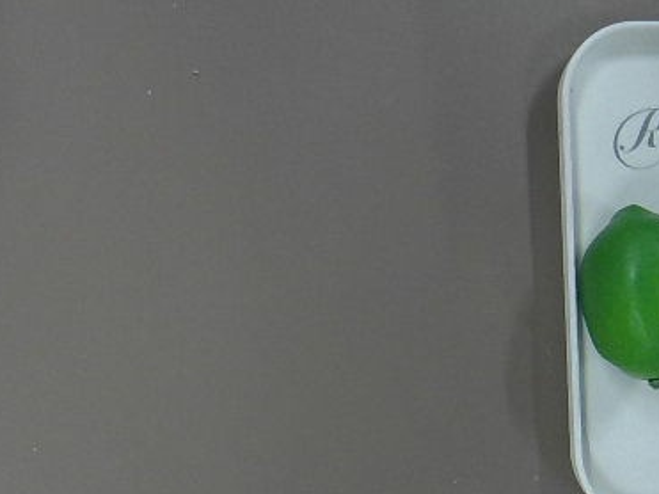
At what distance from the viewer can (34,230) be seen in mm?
336

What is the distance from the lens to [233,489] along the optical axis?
0.34m

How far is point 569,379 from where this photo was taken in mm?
366

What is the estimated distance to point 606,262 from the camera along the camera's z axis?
1.137 feet

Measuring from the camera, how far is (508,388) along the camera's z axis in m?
0.37

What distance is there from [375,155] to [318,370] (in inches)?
3.80

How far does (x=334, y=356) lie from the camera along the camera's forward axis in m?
0.36

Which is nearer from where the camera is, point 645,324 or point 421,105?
point 645,324

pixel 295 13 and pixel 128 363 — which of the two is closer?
pixel 128 363

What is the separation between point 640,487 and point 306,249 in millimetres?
182

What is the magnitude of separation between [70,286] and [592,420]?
235 mm

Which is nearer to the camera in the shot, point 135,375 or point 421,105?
point 135,375

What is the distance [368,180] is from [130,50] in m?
0.12

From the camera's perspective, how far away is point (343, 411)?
0.35 meters

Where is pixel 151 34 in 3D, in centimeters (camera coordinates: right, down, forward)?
(-7.6, -9.0, 35.3)

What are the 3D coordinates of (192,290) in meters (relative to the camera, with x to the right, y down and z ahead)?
(-0.058, 0.018, 0.346)

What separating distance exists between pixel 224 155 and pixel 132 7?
2.90 inches

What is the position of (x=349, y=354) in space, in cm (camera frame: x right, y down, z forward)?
(0.8, 4.6, 35.7)

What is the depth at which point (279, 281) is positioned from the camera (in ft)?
1.16

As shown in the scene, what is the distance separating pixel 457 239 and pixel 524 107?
6.6 centimetres

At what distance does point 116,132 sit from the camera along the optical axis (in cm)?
34.6
